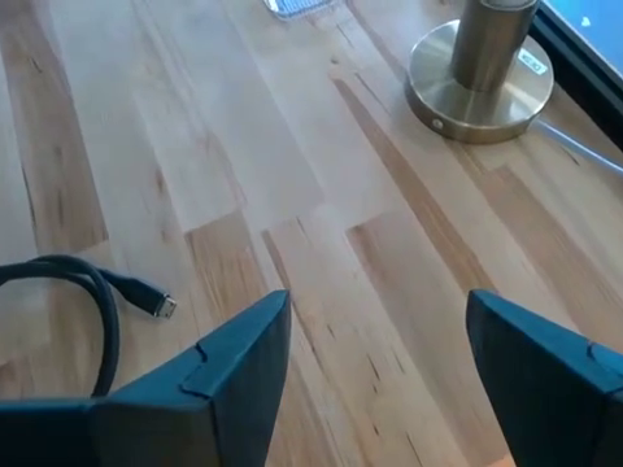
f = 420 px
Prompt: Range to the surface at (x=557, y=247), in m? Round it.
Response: 0.24

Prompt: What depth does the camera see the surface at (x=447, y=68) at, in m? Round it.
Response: 0.28

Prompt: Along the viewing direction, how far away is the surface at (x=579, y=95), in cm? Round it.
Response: 27

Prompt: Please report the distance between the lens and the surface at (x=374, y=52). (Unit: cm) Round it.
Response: 31

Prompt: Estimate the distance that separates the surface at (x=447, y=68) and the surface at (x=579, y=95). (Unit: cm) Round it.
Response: 9

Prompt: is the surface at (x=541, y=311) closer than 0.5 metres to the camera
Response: yes

